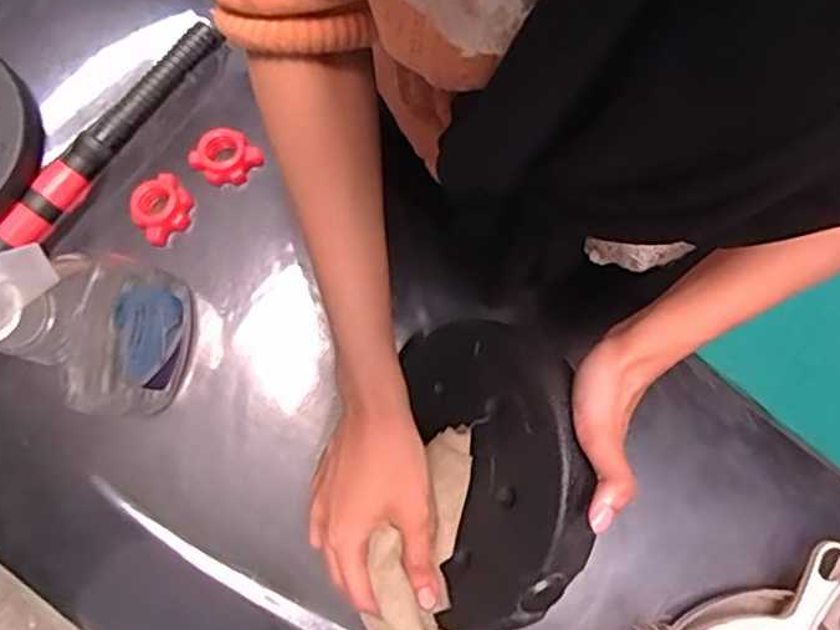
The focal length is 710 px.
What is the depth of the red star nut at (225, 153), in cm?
53.0
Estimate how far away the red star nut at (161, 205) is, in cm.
52.0
